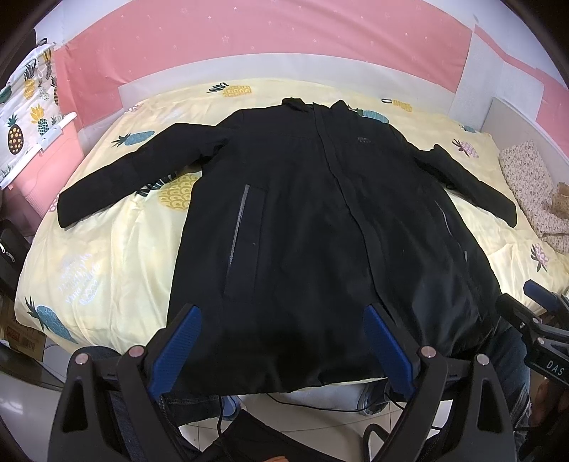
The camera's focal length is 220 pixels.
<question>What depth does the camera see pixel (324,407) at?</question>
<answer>51.7cm</answer>
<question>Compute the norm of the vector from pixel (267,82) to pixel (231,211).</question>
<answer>70.6cm</answer>
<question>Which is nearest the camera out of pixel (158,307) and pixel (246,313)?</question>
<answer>pixel (246,313)</answer>
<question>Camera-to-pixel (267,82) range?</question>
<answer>68.7cm</answer>
